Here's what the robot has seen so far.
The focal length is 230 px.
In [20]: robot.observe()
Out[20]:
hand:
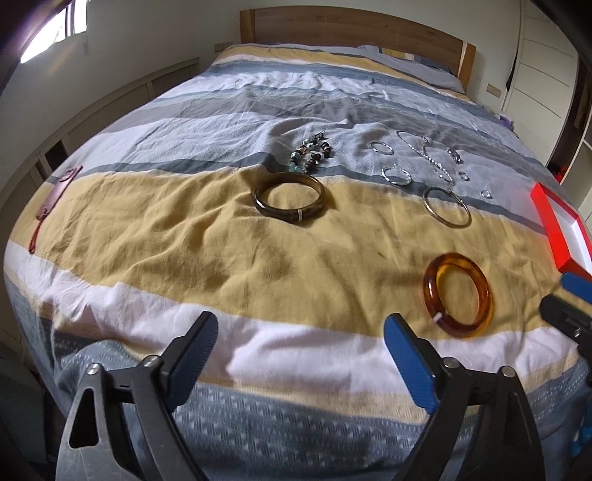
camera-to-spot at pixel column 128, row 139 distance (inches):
13.3
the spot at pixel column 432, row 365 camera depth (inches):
2.6
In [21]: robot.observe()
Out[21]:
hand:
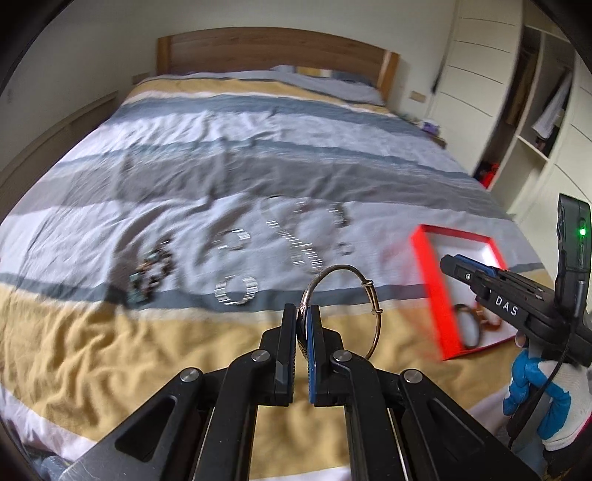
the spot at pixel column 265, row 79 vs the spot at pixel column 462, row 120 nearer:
spot at pixel column 265, row 79
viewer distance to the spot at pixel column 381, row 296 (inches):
10.7
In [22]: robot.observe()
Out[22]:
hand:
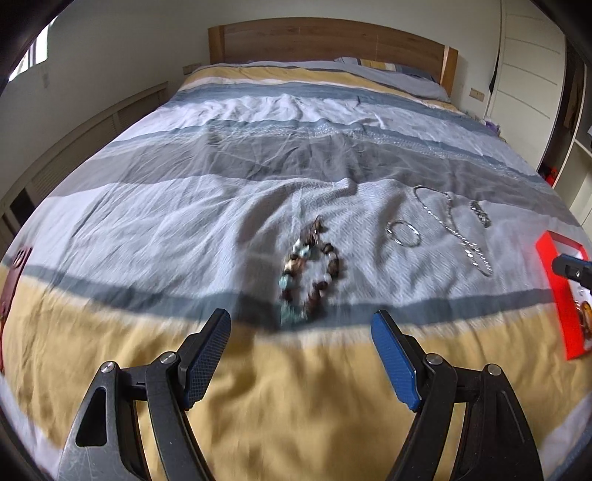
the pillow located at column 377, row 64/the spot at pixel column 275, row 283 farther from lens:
pillow located at column 377, row 64
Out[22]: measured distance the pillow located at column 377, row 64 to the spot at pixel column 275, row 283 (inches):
66.4
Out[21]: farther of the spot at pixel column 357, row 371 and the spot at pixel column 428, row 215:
spot at pixel column 428, row 215
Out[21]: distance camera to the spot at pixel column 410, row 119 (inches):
64.0
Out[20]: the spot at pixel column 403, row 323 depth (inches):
3.7
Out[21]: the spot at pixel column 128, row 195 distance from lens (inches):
12.6
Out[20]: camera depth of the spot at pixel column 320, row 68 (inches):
32.7
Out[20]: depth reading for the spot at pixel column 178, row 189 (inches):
9.2
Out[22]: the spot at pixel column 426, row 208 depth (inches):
10.2
